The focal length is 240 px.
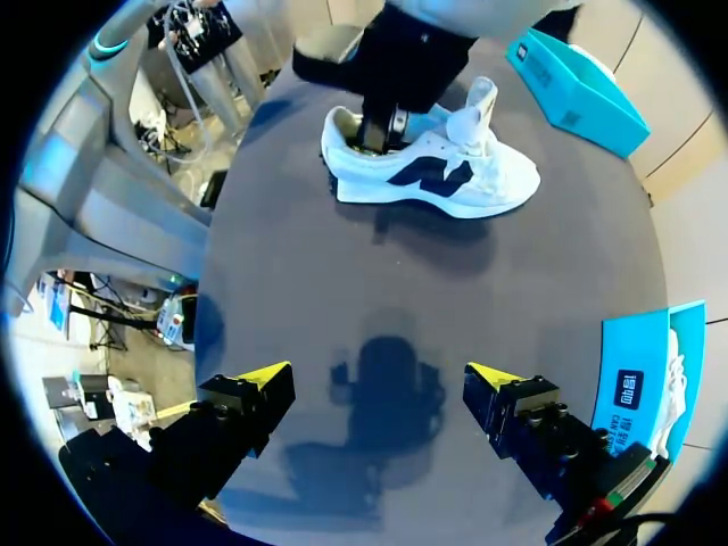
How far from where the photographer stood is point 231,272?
304mm

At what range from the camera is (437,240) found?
0.295 m

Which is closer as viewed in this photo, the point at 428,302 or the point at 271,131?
the point at 428,302

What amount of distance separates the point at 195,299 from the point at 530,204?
1057mm

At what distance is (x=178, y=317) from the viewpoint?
0.716 m

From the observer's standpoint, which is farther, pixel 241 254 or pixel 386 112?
pixel 241 254

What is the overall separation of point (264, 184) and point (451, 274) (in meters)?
0.313

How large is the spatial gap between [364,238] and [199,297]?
0.908 ft

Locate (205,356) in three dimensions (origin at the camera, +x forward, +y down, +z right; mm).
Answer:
(281, 117, -266)

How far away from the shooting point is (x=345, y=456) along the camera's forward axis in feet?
0.804

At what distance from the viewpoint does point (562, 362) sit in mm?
249

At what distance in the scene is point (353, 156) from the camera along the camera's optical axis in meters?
0.232

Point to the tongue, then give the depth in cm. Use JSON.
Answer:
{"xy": [484, 105], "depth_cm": 16.0}

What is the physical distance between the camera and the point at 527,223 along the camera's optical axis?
29.2cm

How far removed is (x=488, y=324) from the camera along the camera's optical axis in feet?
0.884

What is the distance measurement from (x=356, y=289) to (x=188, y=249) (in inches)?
23.88

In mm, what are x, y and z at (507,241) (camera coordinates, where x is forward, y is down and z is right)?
(289, -52, 174)

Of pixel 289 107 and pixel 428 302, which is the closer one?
pixel 428 302
